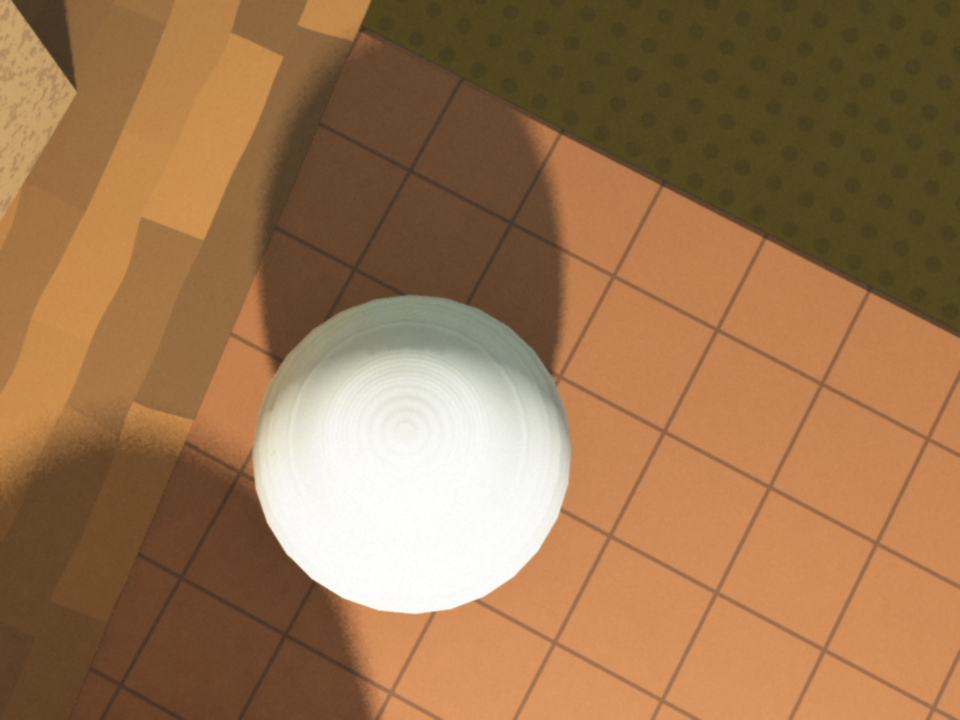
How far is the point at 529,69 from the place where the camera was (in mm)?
1273

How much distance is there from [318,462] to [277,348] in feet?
0.201

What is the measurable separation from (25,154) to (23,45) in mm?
31

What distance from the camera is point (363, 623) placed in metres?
0.319

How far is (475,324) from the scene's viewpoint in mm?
284

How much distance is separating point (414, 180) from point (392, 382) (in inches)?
2.96

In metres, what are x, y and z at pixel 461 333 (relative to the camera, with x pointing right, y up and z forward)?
(-0.003, 0.004, 0.280)

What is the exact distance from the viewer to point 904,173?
1.258 m

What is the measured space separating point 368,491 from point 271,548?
0.059 m

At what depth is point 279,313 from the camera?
330 millimetres

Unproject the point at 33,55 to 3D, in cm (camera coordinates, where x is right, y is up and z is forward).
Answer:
(-8.4, 5.7, 31.0)

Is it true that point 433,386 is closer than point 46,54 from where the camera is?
Yes

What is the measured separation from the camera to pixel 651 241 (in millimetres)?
333

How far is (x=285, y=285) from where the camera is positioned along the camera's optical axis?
331mm

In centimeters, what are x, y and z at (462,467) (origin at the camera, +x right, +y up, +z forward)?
(-0.3, -1.8, 27.0)

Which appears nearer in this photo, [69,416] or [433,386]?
[433,386]

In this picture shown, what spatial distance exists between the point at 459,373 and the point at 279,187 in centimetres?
8.0

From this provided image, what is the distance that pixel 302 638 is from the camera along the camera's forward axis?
0.319 m

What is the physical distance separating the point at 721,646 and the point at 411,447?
0.087 m

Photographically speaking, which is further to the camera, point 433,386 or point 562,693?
point 562,693

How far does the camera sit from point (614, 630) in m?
0.319
